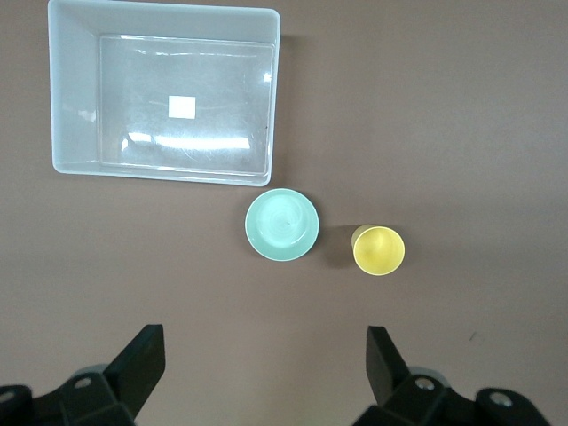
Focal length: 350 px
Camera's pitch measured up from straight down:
7°
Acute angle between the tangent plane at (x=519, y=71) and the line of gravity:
90°
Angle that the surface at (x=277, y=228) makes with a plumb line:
89°
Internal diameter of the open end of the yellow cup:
6.9 cm
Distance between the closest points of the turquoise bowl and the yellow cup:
5.2 cm
